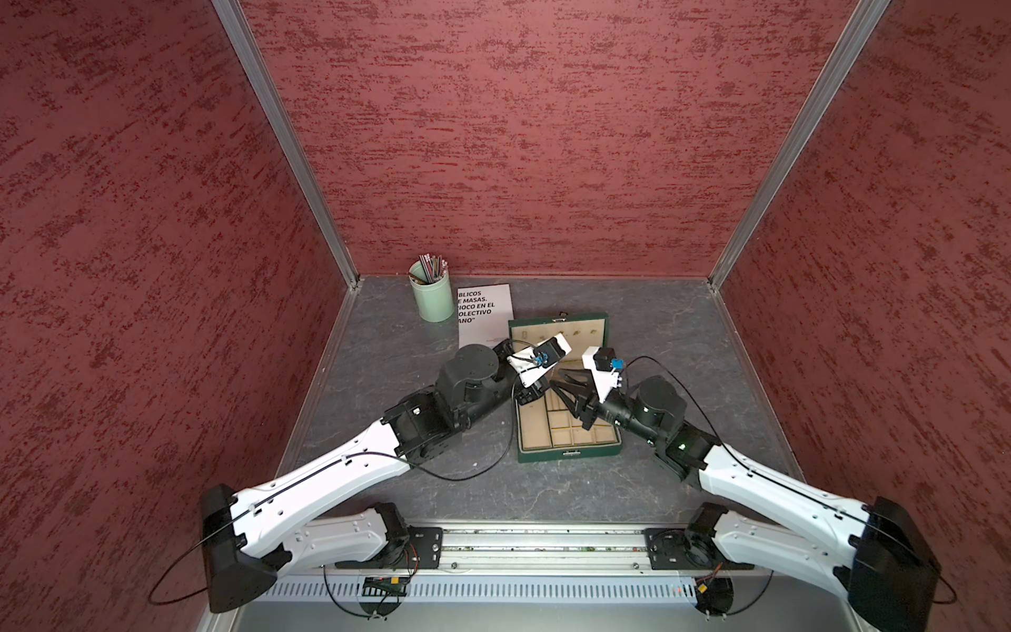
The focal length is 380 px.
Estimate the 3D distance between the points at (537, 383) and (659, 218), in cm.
75.1
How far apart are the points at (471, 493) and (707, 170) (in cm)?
97.4
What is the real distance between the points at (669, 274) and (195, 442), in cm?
128.3
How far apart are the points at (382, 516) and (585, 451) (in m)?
0.426
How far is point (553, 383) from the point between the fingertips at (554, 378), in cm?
2.2
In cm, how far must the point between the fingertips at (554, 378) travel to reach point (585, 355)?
11.2
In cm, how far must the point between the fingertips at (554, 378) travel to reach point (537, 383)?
16.1
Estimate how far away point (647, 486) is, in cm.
83.7
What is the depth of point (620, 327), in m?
1.119
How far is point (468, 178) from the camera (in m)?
0.991
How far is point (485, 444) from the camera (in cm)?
89.1
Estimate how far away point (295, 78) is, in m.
0.815
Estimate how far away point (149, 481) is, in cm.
58.2
